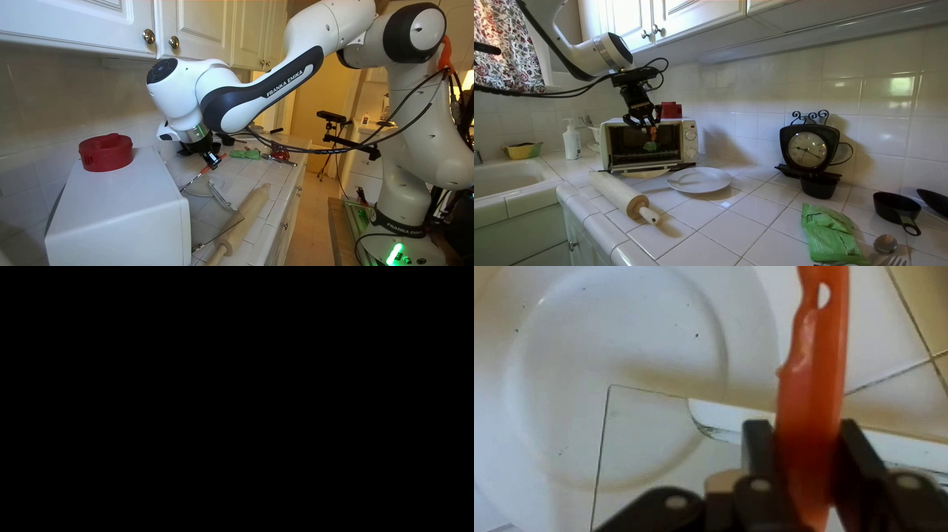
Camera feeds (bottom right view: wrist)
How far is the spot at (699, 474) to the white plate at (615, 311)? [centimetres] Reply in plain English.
They're about 12.1cm apart.
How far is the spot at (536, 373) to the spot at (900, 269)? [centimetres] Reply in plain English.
They're about 23.1cm apart.
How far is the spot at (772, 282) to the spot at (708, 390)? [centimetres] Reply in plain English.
They're about 7.9cm apart.
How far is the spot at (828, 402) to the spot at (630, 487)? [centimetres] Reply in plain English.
They're about 20.2cm apart.
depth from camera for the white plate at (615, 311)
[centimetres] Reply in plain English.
Somewhere near 37.4cm.
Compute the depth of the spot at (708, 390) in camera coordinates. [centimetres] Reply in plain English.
Estimated at 34.8cm.
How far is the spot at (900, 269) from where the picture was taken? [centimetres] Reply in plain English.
Roughly 34.6cm.
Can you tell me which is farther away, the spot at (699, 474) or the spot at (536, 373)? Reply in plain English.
My answer is the spot at (536, 373).
